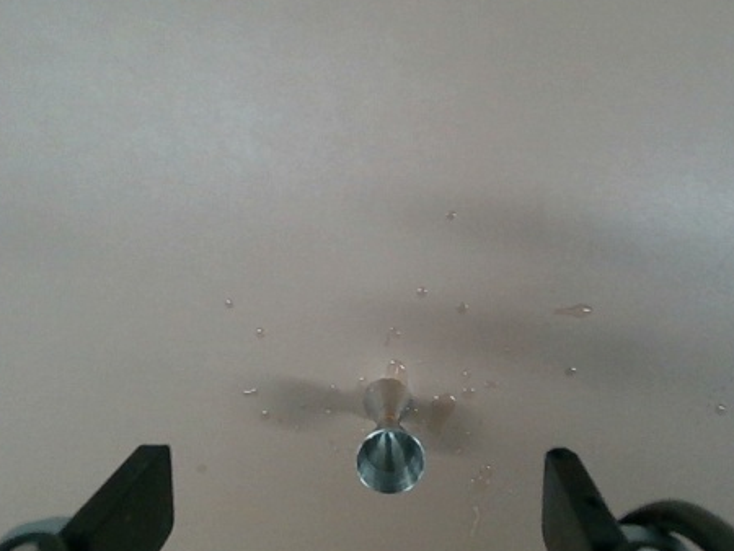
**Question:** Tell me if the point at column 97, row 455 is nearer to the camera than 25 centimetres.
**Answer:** no

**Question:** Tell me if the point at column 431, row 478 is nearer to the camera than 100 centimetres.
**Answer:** yes

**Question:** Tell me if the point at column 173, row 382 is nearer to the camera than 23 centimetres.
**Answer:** no

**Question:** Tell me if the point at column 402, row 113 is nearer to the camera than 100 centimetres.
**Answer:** yes

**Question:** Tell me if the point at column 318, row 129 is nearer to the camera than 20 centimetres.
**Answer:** no

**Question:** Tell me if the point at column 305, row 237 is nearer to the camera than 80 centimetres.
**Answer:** yes

